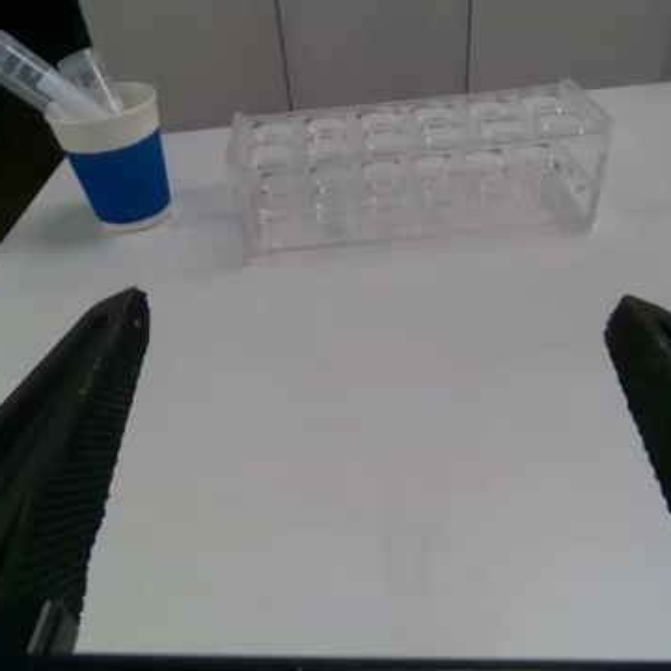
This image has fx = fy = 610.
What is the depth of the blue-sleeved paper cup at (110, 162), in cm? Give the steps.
Actual span ~ 6.2 cm
Edges: (77, 173), (161, 147)
Span in pixels = sqrt((161 - 77)**2 + (173 - 147)**2) = 88 px
Depth = focal length * actual span / span in pixels = 610 * 6.2 / 88 = 43.0 cm
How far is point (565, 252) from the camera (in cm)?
38.9
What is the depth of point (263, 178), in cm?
38.9
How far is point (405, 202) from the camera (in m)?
0.403
